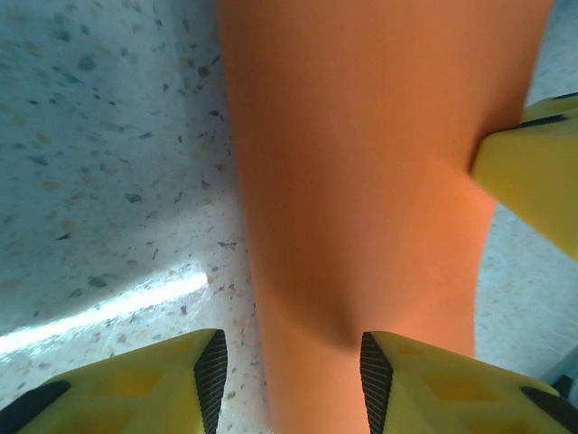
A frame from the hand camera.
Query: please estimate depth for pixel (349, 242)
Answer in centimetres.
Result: Pixel (349, 242) sits about 9.1 cm away.
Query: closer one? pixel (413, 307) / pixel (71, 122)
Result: pixel (71, 122)
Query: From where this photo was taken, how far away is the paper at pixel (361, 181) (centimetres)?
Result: I'd say 8.6 cm.
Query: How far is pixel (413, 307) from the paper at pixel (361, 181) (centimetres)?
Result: Somewhere around 4.7 cm.
